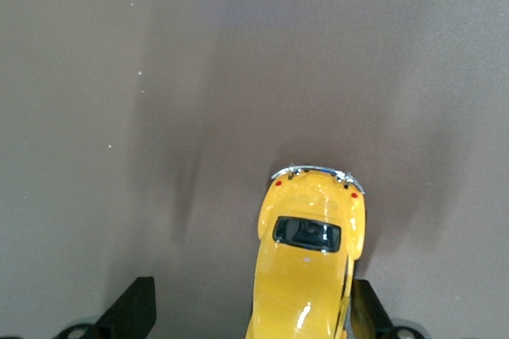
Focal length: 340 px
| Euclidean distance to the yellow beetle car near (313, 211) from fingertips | 6 cm |
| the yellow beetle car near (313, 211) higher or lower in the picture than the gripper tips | higher |
